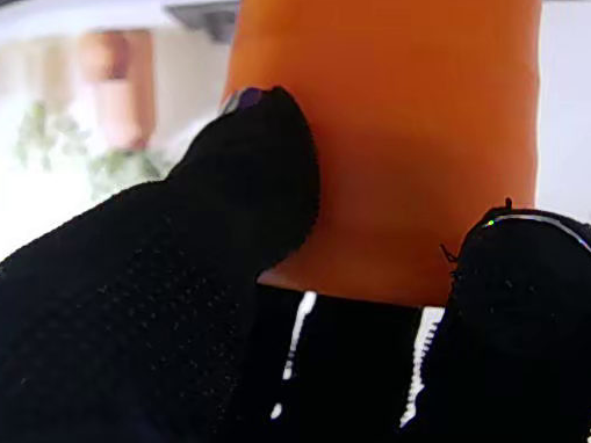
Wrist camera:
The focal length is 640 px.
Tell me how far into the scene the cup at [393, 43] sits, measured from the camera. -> 4.6in
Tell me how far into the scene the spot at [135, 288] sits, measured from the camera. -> 2.8in
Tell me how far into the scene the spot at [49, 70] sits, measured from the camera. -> 30.2in
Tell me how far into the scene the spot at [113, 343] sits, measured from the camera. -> 2.6in
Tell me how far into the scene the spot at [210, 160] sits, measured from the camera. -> 3.8in
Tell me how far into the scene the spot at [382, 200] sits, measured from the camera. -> 4.6in
